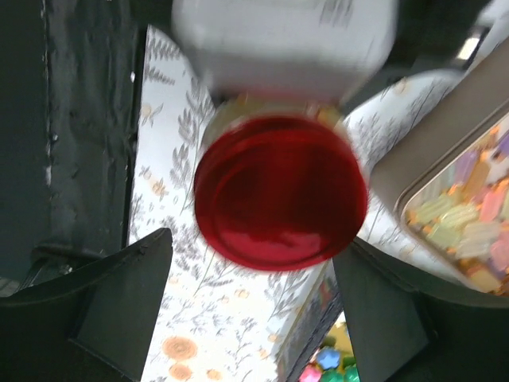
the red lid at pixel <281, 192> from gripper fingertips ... 5 cm
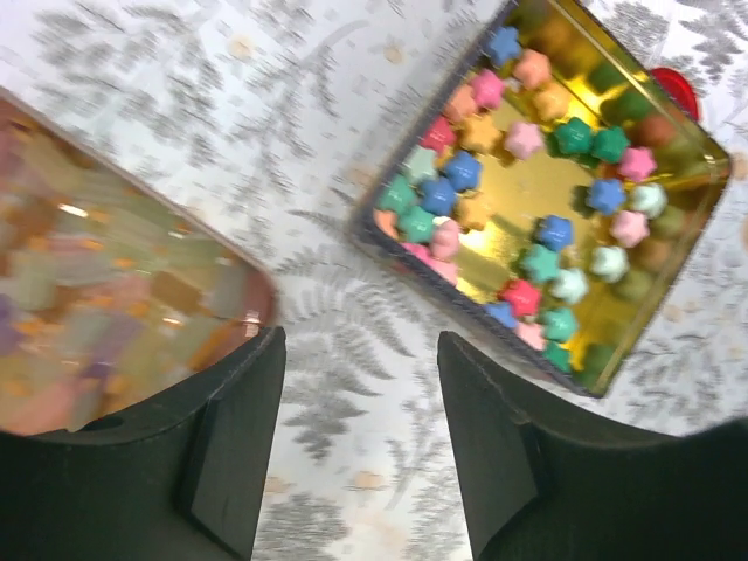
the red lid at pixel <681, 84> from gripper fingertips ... 32 cm
